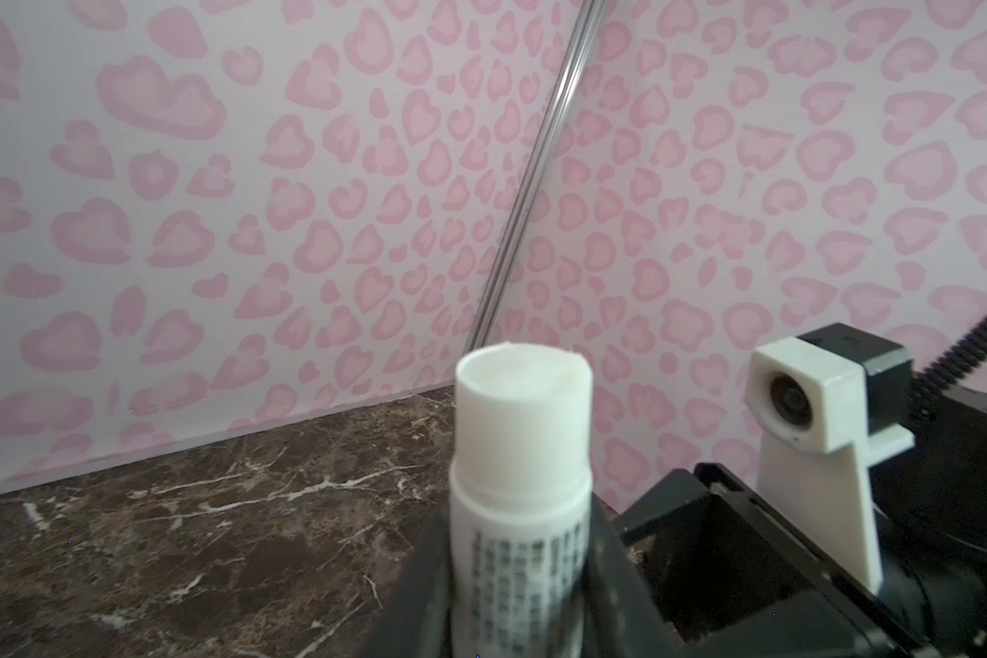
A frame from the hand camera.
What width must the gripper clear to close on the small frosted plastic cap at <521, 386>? Approximately 2.2cm.
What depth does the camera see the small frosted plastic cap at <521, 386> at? Somewhere near 7.0cm.
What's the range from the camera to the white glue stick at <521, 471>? Its depth is about 6.8cm.
